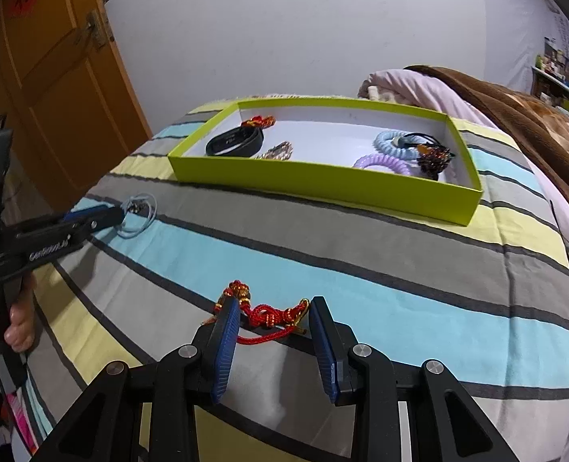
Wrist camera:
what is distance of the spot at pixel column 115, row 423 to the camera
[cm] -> 3.8 centimeters
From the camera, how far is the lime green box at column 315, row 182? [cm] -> 17.9 centimeters
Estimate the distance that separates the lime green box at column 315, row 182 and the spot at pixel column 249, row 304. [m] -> 0.098 meters
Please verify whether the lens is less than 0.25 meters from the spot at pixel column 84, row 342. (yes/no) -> yes
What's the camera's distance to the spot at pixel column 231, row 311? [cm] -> 10.5 centimeters
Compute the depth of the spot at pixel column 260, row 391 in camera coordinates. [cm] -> 10.3 centimeters
